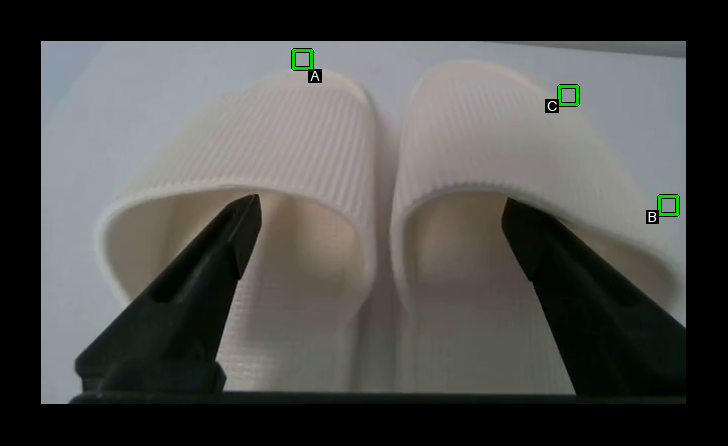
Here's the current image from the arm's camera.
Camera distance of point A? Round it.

From where the picture was taken, point A is about 21 centimetres away.

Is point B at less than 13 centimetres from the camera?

no

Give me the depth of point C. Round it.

The estimated depth of point C from the camera is 21 centimetres.

